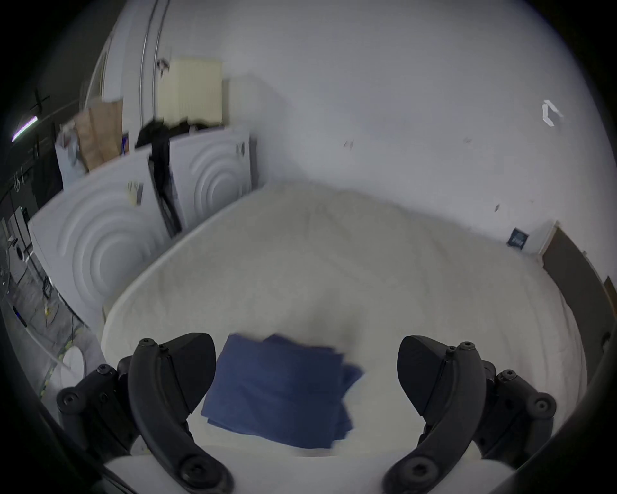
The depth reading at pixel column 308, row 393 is 243 mm.
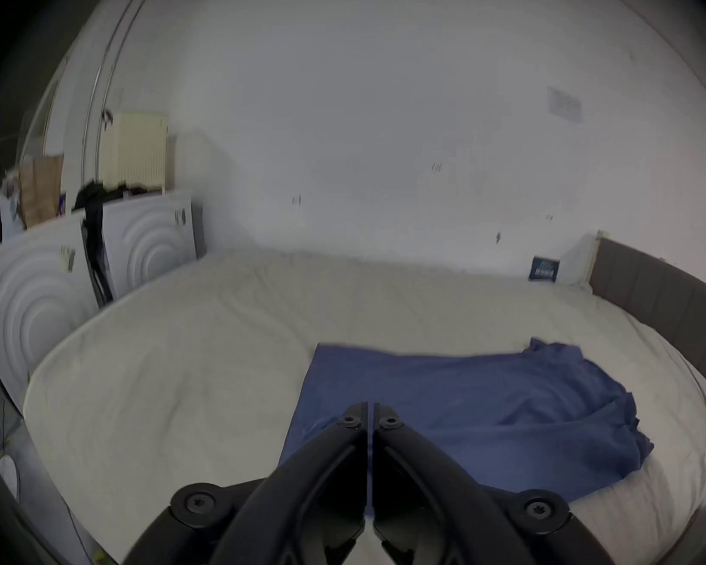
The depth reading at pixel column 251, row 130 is 1044 mm.
